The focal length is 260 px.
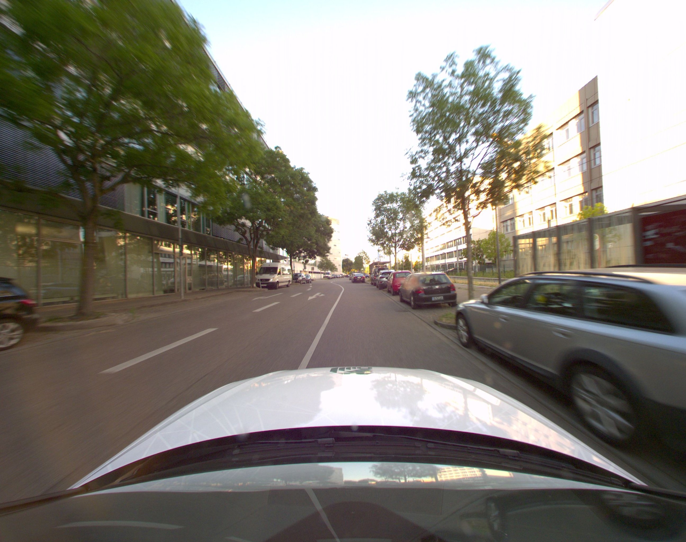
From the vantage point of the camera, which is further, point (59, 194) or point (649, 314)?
point (59, 194)

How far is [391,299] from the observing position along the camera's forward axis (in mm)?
13982

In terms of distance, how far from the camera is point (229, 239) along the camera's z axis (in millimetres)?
24865

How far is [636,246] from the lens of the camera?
258 inches

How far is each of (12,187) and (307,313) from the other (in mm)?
8615

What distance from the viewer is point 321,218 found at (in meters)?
33.9

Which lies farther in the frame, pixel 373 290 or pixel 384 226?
pixel 373 290

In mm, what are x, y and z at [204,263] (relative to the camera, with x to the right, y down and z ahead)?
(-13617, -563, 24422)

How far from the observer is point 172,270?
17.1m

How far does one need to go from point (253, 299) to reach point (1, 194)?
9.59 metres

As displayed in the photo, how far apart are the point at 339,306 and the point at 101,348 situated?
7.51 meters

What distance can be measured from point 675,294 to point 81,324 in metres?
11.0

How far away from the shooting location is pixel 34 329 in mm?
5741

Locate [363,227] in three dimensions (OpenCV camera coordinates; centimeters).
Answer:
(117, -307, 1897)

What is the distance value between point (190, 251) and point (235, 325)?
14.6 m

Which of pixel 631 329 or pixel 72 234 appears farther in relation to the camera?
pixel 72 234

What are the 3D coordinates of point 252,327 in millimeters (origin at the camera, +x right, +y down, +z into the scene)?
(-2653, 1587, 7144)

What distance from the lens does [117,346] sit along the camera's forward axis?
17.7 feet

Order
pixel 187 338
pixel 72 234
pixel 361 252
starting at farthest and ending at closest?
pixel 361 252 → pixel 72 234 → pixel 187 338

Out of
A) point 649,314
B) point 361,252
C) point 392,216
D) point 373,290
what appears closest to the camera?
point 649,314

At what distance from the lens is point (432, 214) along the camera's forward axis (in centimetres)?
920

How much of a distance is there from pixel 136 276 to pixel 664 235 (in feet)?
69.1

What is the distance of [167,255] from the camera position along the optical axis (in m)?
18.9
